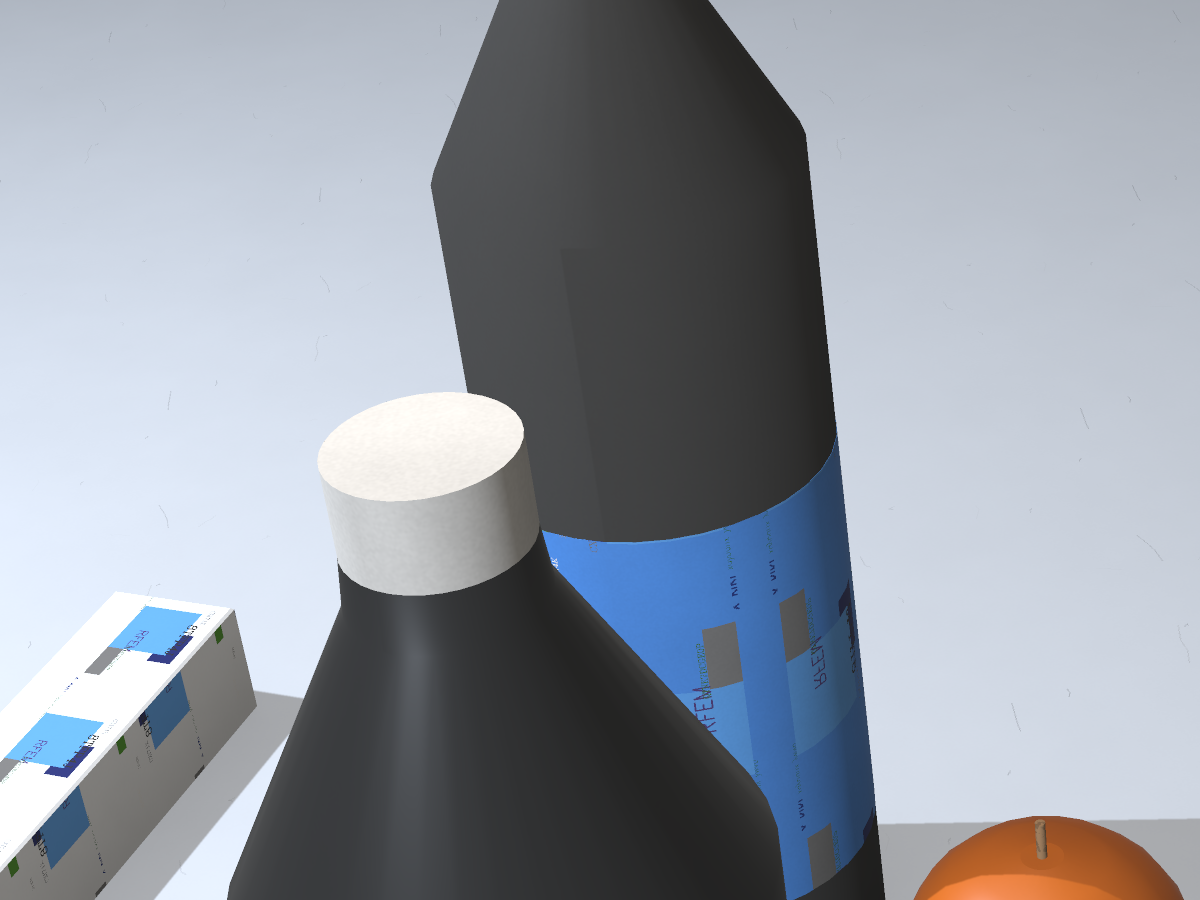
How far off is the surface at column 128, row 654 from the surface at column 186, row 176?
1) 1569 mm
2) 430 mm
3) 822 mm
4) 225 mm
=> 2
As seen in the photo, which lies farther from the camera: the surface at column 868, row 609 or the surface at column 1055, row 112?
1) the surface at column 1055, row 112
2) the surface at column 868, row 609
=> 1
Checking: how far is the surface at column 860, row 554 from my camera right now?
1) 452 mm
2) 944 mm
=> 2
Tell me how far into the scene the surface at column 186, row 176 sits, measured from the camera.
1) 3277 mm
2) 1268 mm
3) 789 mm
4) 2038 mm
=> 2
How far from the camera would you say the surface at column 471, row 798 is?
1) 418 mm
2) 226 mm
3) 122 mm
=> 1
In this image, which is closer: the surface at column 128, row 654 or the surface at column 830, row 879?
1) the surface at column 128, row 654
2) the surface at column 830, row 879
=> 2
